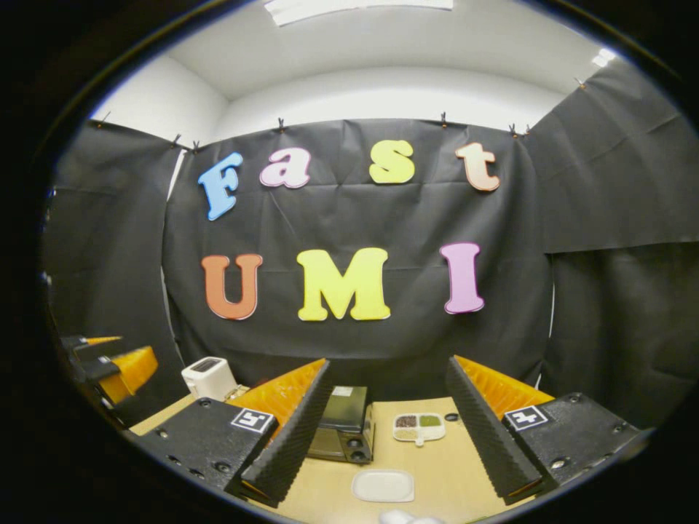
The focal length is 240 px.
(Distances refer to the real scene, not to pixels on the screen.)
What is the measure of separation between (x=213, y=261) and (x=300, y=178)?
545mm

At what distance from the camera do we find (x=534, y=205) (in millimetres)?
791

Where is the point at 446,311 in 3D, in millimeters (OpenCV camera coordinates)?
(356, 212, 792)

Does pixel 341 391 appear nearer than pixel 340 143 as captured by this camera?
Yes

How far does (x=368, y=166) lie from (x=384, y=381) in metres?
1.01

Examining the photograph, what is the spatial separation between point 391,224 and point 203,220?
0.84m

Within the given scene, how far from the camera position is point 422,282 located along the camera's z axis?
2.712 ft

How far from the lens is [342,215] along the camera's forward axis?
90.8cm

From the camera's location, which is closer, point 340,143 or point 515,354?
point 515,354

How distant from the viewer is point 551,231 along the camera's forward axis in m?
0.71

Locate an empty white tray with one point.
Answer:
(383, 486)

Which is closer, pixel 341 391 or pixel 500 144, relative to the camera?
pixel 341 391

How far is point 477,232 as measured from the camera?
817mm

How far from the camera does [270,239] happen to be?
0.90 meters

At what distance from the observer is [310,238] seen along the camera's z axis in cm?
90.1

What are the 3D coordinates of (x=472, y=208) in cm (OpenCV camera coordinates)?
(49.9, -25.7, 84.5)

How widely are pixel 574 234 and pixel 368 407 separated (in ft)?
3.23

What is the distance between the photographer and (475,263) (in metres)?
0.80

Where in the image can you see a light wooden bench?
[443,465]
